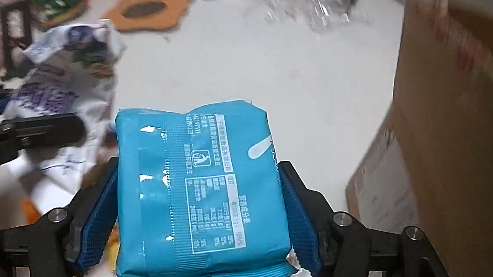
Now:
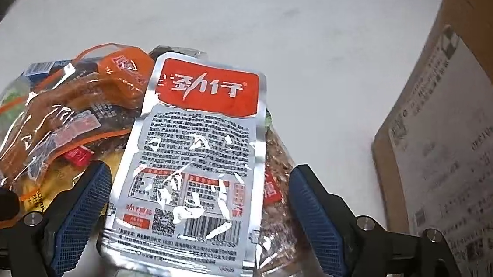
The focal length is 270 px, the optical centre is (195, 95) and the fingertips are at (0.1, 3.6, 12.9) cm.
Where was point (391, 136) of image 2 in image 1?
[356, 187]
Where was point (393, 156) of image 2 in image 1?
[356, 200]
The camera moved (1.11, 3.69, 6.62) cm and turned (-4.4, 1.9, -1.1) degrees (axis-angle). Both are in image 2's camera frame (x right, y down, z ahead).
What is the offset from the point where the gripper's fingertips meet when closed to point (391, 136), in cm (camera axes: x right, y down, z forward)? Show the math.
Same point in image 1: (356, 187)
Lens distortion: noticeable, but triangulation still works here
With the camera's turn undone = (356, 187) rotated by (4.4, -1.9, 1.1) degrees = (339, 166)
Parallax in x = 339 − 391 = -52 px
Pixels from centre = 339 − 195 = 144 px
Depth = (focal length × move right − pixels from centre × move ahead) ÷ parallax = (270 × 1.11 − 144 × 6.62) ÷ (-52) = (299.7 − 953.28) ÷ (-52) = -653.58 ÷ (-52) = 12.6 cm
Right of the camera ≈ 11.5 cm
Down from the camera ≈ 2.4 cm
Offset = (right, down, depth) − fingertips = (11.5, 2.4, 12.6) − (0.1, 3.6, 12.9) = (11.4, -1.2, -0.3) cm
Between the fingers? no
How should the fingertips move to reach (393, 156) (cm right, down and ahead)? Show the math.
Same point in image 1: (356, 200)
Lens distortion: noticeable, but triangulation still works here
With the camera's turn undone = (356, 200) rotated by (4.4, -1.9, 1.1) degrees = (338, 178)
Parallax in x = 338 − 393 = -55 px
Pixels from centre = 338 − 195 = 143 px
Depth = (focal length × move right − pixels from centre × move ahead) ÷ parallax = (270 × 1.11 − 143 × 6.62) ÷ (-55) = (299.7 − 946.66) ÷ (-55) = -646.96 ÷ (-55) = 11.8 cm
Right of the camera ≈ 11.0 cm
Down from the camera ≈ 3.4 cm
Offset = (right, down, depth) − fingertips = (11.0, 3.4, 11.8) − (0.1, 3.6, 12.9) = (10.9, -0.2, -1.1) cm
Between the fingers? no
